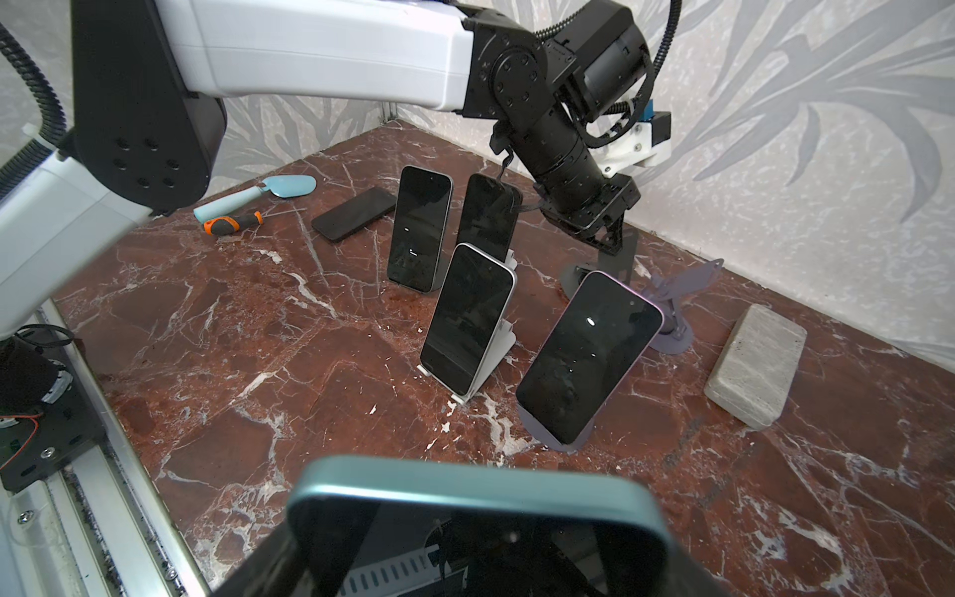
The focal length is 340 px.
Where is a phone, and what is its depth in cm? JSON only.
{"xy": [426, 187], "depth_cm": 41.8}
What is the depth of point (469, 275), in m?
0.330
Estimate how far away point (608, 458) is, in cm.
35.2
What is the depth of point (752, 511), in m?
0.328
